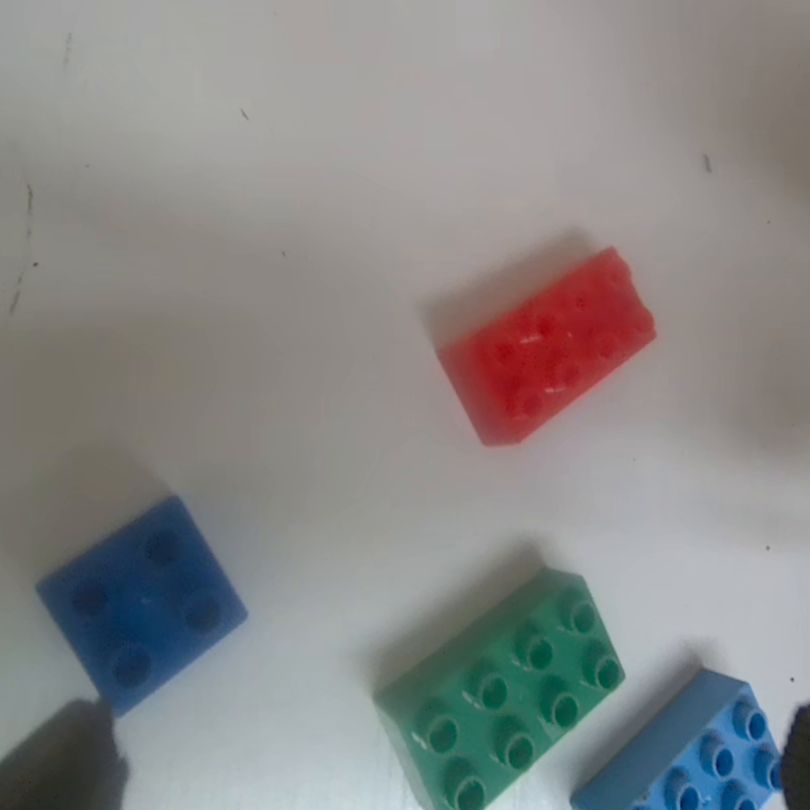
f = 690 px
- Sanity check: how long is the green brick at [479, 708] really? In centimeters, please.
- about 6.4 centimeters
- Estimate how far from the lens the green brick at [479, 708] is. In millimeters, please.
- about 174 millimeters
